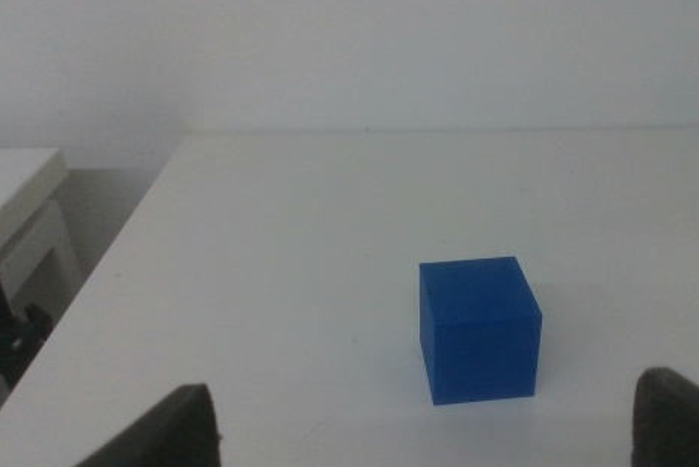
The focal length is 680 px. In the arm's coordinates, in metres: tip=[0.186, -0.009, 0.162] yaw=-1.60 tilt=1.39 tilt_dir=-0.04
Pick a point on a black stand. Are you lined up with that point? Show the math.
Black stand: pixel (14, 336)
Spot straight below the gripper: below the image
Error right in the image ~ -0.267 m
Error up in the image ~ 0.284 m
Image right, in the arm's axes = (cos(yaw), sin(yaw)) = (cos(-1.60), sin(-1.60)) = (-0.029, -1.000)
Image up, in the arm's axes = (-sin(yaw), cos(yaw)) = (1.000, -0.029)
Move = error right * image right + error up * image up = -0.267 * (-0.029, -1.000) + 0.284 * (1.000, -0.029) = (0.292, 0.259) m
New position = tip + move = (0.186, -0.009) + (0.292, 0.259) = (0.478, 0.250) m
Distance to move = sqrt(0.292**2 + 0.259**2) = 0.390 m
Lined up (within 0.02 m)? 0.390 >= 0.02, so no
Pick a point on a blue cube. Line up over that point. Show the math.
Blue cube: pixel (480, 318)
Spot straight below the gripper: below the image
Error right in the image ~ 0.030 m
Error up in the image ~ 0.161 m
Image right, in the arm's axes = (cos(yaw), sin(yaw)) = (cos(-1.60), sin(-1.60)) = (-0.029, -1.000)
Image up, in the arm's axes = (-sin(yaw), cos(yaw)) = (1.000, -0.029)
Move = error right * image right + error up * image up = 0.030 * (-0.029, -1.000) + 0.161 * (1.000, -0.029) = (0.160, -0.035) m
New position = tip + move = (0.186, -0.009) + (0.160, -0.035) = (0.346, -0.044) m
Distance to move = sqrt(0.160**2 + (-0.035)**2) = 0.164 m
Lined up before the move (within 0.02 m)? 0.164 >= 0.02, so no
